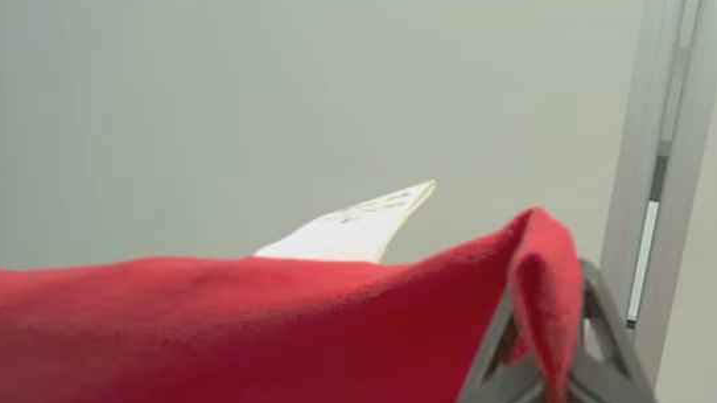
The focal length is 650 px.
The estimated depth of pixel <697, 46> from the camera is 46.0cm.
A string stretched from pixel <697, 46> to pixel <695, 36> would measure 0.8cm.
Pixel <695, 36> sits 46.0cm from the camera.
Seen from the camera, pixel <512, 36> lies at a depth of 54.7cm.
The Euclidean distance from pixel <659, 356> to pixel <594, 9> measures 29.5cm.
